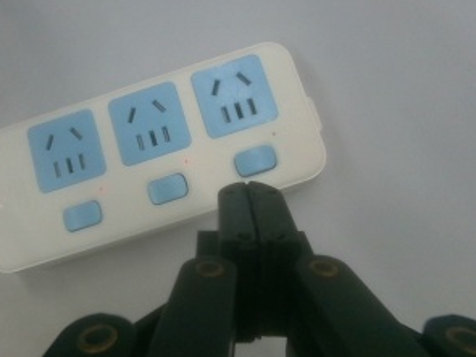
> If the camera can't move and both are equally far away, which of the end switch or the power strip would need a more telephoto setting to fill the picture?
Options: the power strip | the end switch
the end switch
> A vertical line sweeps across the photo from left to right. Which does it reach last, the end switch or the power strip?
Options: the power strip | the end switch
the end switch
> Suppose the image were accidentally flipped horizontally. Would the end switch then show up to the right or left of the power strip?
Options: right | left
left
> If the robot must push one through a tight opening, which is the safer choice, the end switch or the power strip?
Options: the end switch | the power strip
the end switch
